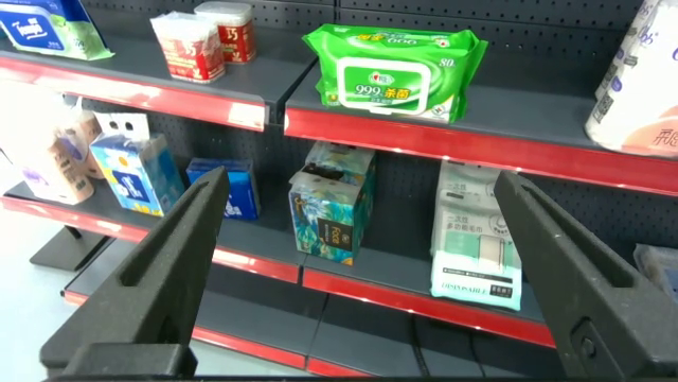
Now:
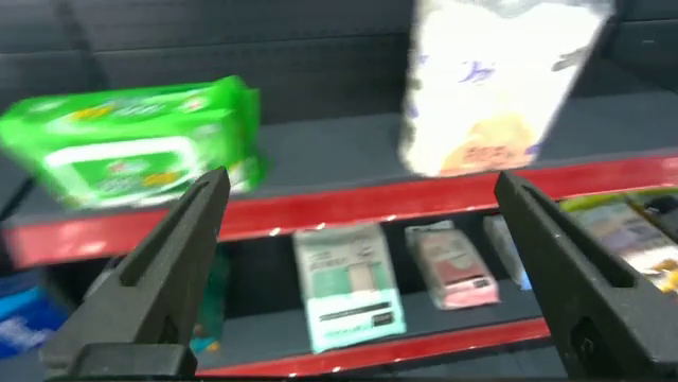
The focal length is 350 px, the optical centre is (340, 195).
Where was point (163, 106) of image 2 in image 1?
[417, 41]
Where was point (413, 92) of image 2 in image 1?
[625, 68]
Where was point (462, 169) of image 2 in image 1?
[648, 149]
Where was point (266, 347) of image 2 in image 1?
[390, 277]
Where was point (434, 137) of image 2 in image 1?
[631, 111]
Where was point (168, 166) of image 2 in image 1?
[407, 84]
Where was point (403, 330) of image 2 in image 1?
[516, 308]
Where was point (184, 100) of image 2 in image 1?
[433, 39]
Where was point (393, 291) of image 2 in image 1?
[517, 271]
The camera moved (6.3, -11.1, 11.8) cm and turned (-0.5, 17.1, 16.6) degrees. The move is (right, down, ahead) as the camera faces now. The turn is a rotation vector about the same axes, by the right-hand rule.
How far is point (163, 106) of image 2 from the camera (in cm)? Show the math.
In image 1: (417, 41)
Lens distortion: small
With the camera's turn undone = (417, 41) rotated by (0.5, -17.1, -16.6) degrees = (265, 37)
Parallax in x = 265 - 163 = 102 px
Pixels from centre = 265 - 340 = -75 px
Depth = (focal length * move right - pixels from centre * move ahead) / parallax = (350 * 6.3 - (-75) * 11.8) / 102 = (2205 - (-885)) / 102 = 3090 / 102 = 30.3 cm
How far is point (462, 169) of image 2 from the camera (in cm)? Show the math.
In image 1: (648, 149)
Lens distortion: small
With the camera's turn undone = (648, 149) rotated by (0.5, -17.1, -16.6) degrees = (479, 96)
Parallax in y = 96 - 169 = -73 px
Pixels from centre = 96 - 195 = -99 px
Depth = (focal length * move down - pixels from centre * move ahead) / parallax = (350 * (-11.1) - (-99) * 11.8) / (-73) = (-3885 - (-1168.2)) / (-73) = -2716.8 / (-73) = 37.2 cm
